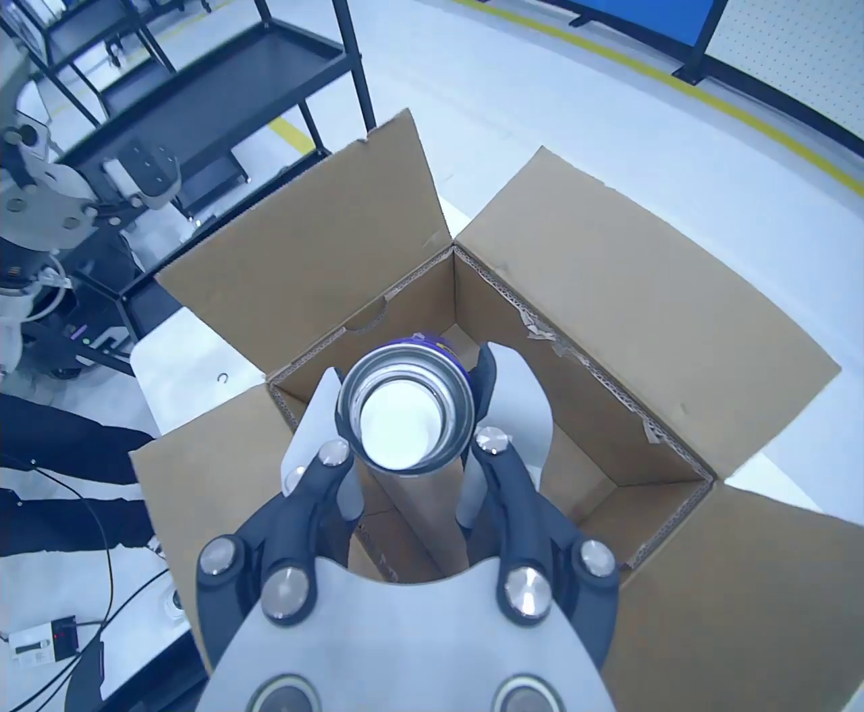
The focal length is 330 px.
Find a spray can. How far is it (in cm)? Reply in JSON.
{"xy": [406, 404], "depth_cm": 9.7}
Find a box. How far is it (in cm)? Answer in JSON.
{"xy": [667, 369], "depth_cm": 24.7}
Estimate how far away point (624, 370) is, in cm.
25.7
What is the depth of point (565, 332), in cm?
27.6
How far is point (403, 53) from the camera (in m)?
1.908
